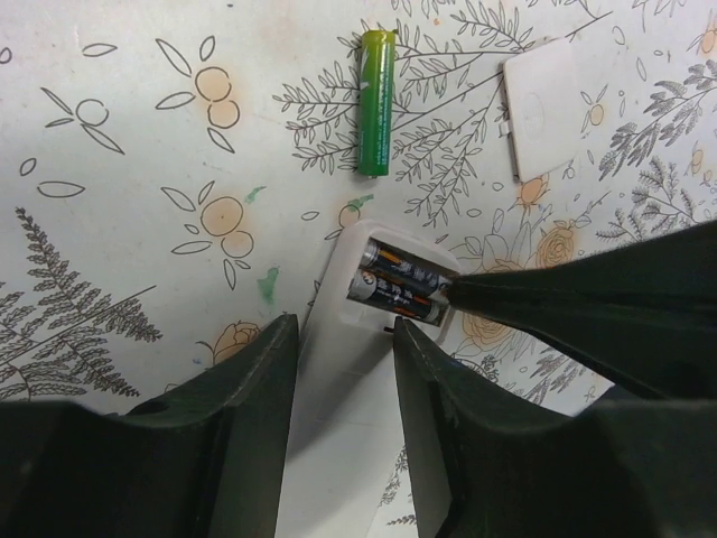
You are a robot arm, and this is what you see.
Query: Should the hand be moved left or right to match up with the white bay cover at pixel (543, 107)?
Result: right
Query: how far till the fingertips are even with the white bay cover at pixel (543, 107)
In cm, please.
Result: 8.3
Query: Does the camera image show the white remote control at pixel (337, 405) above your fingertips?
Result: no
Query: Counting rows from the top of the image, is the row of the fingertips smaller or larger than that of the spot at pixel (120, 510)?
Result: smaller
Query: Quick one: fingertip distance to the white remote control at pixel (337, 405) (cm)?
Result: 2.7
